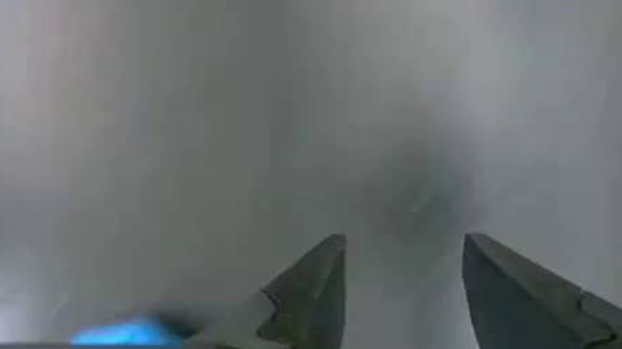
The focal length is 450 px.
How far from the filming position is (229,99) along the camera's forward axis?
0.241 meters

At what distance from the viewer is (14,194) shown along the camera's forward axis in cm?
27.4

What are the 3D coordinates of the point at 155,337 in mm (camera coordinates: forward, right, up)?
(240, -79, -84)

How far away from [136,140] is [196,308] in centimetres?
9.6

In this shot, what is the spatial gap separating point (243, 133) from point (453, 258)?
0.125 m

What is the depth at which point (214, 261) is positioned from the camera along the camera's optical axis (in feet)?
0.805

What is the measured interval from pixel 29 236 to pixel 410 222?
0.705 feet

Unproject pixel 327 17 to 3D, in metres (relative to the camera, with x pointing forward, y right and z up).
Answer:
(0.227, 0.009, 0.080)

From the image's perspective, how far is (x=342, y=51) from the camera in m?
0.226

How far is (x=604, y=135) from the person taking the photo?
7.74 inches

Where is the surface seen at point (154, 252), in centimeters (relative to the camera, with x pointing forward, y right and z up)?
(25.4, -8.4, -4.2)

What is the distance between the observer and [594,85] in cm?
19.7

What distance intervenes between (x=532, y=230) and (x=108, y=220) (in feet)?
0.733

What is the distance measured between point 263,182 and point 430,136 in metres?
0.088

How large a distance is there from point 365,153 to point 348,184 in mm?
18

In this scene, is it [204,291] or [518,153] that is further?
[204,291]

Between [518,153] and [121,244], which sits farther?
[121,244]

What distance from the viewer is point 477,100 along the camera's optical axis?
211mm

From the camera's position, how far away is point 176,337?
249 millimetres

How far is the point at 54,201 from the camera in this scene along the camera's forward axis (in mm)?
268
